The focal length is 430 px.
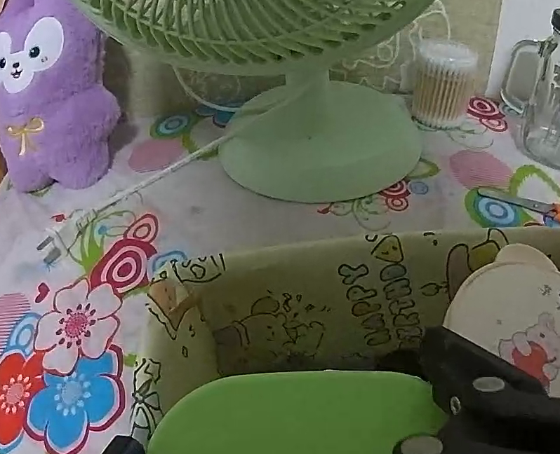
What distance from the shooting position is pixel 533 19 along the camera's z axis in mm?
373

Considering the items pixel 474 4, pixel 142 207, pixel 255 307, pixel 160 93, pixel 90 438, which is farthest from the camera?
pixel 160 93

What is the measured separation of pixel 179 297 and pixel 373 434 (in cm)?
9.0

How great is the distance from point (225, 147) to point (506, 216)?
0.781 feet

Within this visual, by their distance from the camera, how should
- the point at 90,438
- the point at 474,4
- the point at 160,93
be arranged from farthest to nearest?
1. the point at 160,93
2. the point at 474,4
3. the point at 90,438

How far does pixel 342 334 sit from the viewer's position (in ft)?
0.616

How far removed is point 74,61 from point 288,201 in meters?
0.224

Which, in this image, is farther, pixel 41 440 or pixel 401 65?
pixel 401 65

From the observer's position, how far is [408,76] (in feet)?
1.420

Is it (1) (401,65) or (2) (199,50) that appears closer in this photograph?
(2) (199,50)

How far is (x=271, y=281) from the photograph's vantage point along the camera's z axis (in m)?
0.165

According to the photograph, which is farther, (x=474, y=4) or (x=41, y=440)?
(x=474, y=4)

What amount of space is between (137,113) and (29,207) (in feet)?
0.509

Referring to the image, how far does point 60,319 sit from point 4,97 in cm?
21.7

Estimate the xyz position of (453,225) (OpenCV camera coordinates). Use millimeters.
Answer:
(125, -4, 296)

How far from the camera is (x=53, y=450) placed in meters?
0.205

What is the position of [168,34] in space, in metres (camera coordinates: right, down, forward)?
(-0.061, -0.108, 0.215)

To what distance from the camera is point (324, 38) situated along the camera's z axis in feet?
0.710

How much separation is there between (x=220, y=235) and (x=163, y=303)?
0.160m

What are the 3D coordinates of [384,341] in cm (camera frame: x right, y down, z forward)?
(4.9, 5.3, 19.2)

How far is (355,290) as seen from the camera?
16.9 cm

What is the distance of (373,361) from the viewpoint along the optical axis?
20.4 cm

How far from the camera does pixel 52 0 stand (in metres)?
0.307
